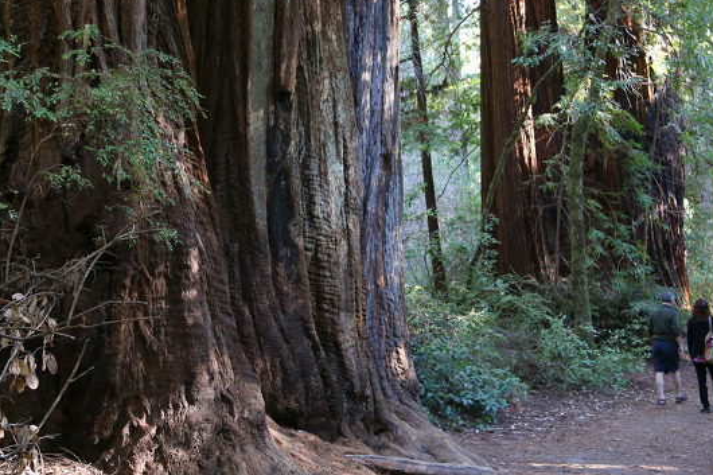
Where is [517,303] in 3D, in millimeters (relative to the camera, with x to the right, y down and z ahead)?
(2923, 1195, 14307)

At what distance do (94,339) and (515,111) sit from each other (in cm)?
1286

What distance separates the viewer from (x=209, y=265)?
208 inches

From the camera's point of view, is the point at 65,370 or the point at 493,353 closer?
the point at 65,370

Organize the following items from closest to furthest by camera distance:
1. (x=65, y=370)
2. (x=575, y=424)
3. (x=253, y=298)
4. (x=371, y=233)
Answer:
(x=65, y=370), (x=253, y=298), (x=371, y=233), (x=575, y=424)

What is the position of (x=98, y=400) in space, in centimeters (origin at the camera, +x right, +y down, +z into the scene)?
(-151, 95, 462)

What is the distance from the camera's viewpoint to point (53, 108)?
186 inches

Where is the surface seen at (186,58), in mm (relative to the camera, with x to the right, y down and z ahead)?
(-1221, -1284, 5565)

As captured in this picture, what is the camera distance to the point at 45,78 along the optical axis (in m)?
4.82

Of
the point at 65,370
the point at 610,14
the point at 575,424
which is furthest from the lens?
the point at 610,14

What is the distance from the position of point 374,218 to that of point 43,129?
10.8ft

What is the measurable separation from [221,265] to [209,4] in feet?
7.51

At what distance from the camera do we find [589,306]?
14.6 m

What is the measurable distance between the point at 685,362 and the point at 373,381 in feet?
34.6

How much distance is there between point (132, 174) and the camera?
4.61m

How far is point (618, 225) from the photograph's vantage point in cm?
1614

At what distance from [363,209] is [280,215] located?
125 cm

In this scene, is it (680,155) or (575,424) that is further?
(680,155)

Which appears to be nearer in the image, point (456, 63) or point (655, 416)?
point (655, 416)

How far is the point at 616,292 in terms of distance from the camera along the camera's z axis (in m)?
15.8

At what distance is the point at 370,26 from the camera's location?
738 cm

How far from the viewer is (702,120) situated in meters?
14.8

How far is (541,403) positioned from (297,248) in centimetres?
707
